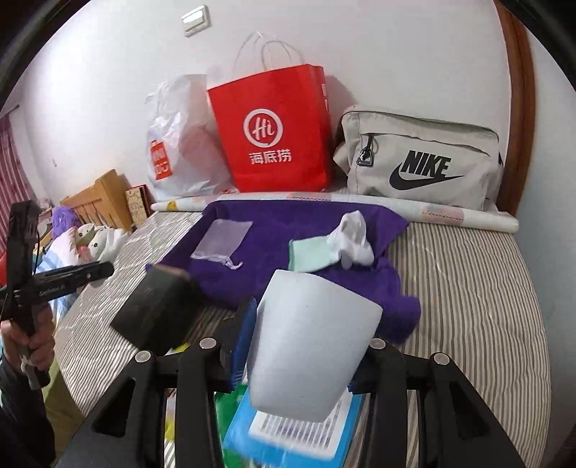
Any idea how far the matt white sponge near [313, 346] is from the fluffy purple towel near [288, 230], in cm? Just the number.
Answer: 31
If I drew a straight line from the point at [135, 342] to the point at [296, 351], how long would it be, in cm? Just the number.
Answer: 22
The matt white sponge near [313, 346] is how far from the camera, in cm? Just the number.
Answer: 7
